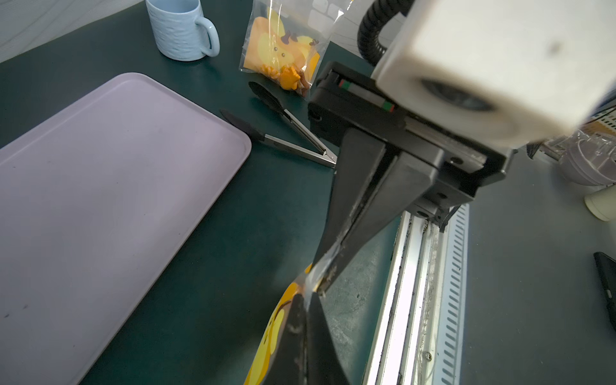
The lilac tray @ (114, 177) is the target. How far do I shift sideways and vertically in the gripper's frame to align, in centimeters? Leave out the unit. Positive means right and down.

[-27.8, 4.4]

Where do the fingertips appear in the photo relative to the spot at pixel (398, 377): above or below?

above

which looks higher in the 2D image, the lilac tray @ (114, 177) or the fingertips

the lilac tray @ (114, 177)

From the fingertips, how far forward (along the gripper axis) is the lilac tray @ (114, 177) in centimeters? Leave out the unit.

22.4

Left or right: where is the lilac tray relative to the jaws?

left

